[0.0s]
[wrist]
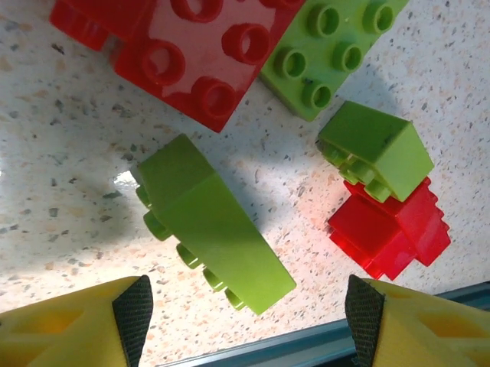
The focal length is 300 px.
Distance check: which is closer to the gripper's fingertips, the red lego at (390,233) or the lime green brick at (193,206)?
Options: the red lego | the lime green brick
the lime green brick
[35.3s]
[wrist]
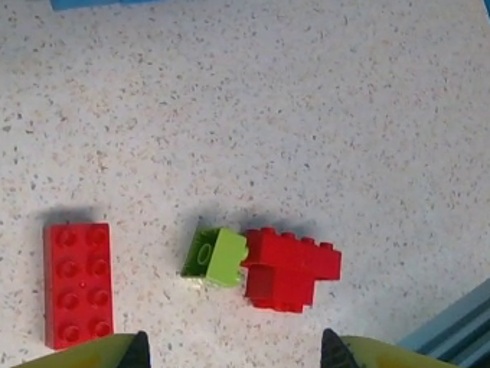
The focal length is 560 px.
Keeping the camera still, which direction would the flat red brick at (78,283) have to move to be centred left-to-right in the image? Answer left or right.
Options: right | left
right
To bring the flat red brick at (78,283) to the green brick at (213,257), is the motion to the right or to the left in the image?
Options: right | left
right
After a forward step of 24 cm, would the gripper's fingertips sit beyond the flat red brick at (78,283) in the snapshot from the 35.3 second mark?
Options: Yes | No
Yes
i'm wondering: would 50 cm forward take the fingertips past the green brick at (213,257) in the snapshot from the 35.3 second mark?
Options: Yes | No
Yes
